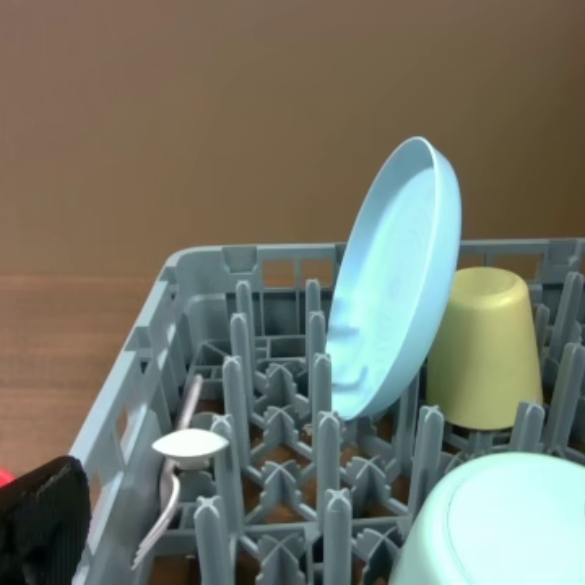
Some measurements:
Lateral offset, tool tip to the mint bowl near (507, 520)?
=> Right by 0.064 m.
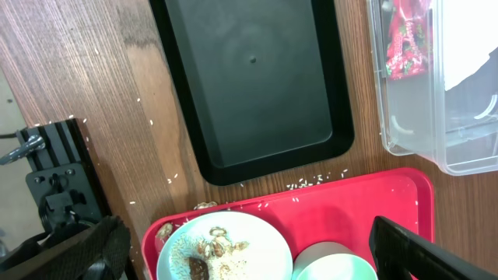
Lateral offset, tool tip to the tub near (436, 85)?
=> Right by 0.172 m.
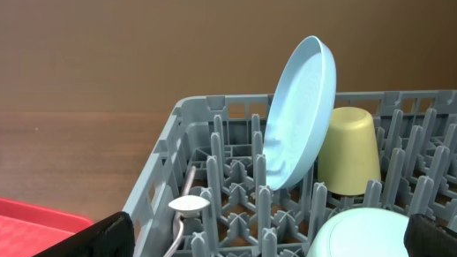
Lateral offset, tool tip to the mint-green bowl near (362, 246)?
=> Right by 0.064 m.
